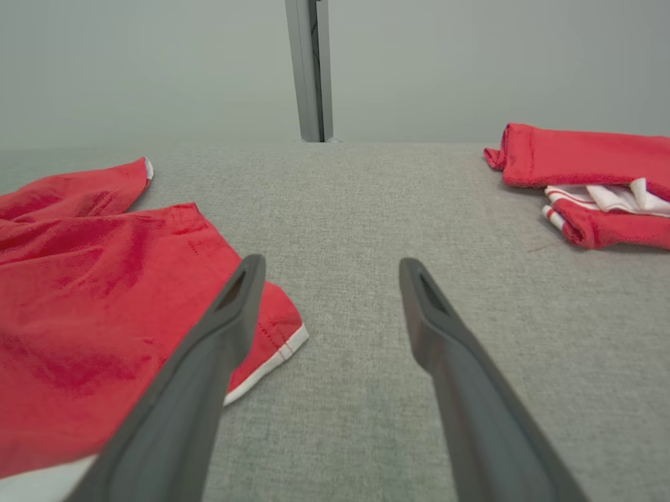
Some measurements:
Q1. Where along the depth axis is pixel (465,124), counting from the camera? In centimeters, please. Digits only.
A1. 59.5

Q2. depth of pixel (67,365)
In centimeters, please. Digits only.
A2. 14.7

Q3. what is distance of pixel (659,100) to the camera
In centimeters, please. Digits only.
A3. 52.4

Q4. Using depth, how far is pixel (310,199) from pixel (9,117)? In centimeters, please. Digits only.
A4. 84.7

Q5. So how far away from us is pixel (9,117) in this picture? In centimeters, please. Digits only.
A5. 69.9

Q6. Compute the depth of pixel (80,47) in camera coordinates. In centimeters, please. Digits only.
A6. 58.6

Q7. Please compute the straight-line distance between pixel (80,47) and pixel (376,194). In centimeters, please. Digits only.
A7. 66.8

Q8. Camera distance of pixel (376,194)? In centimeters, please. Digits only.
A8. 26.5

